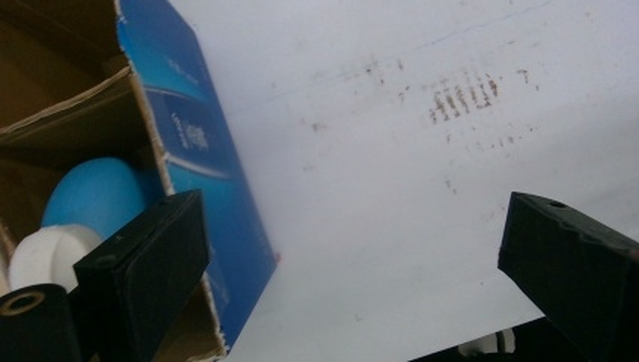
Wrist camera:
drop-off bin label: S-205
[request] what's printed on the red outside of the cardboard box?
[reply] the box is blue outside, not red
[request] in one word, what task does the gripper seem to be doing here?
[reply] picking
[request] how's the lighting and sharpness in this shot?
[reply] a bit dim and soft
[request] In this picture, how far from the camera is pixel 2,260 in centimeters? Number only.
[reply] 16.7
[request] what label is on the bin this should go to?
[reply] it should go to the bin labelled S-205.
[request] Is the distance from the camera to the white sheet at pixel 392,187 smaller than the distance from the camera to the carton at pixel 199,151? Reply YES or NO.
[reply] NO
